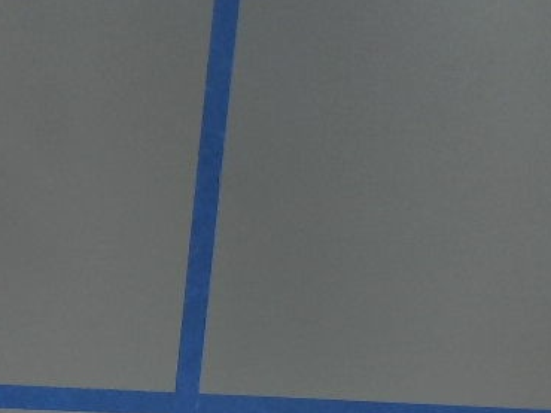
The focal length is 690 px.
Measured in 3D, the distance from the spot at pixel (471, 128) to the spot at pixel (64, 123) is one hundred sixty-seven millimetres.
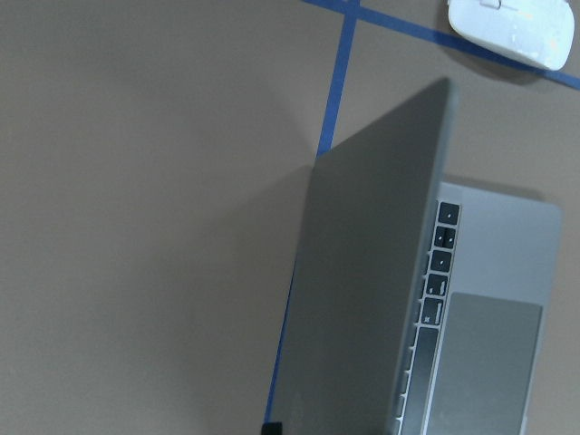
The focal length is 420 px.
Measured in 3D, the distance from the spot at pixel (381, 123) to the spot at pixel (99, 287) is two hundred eighteen millimetres.
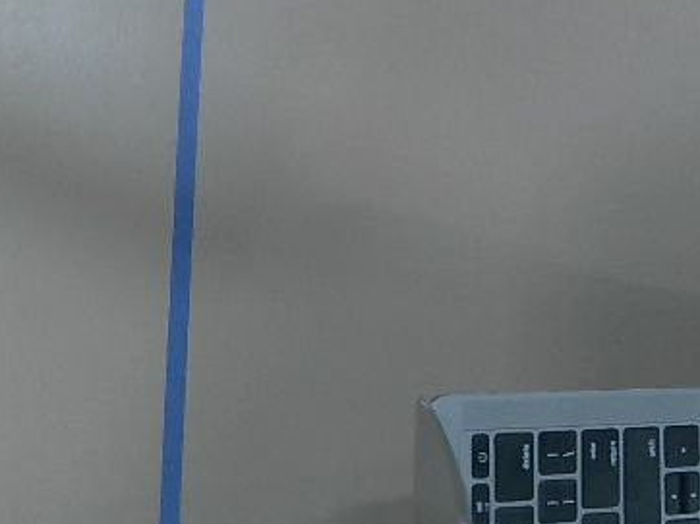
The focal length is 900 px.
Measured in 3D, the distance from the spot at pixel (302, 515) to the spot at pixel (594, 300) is one hundred seventy-five millimetres.
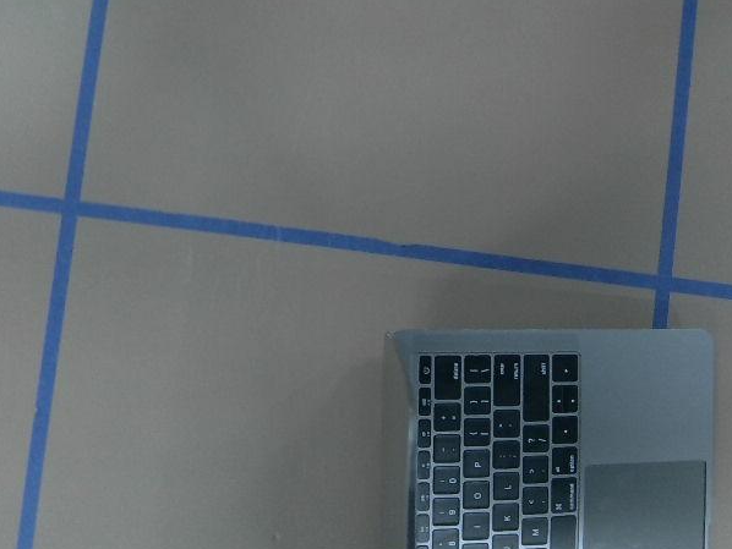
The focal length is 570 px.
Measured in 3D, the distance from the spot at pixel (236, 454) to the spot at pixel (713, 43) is four hundred twenty-five millimetres.
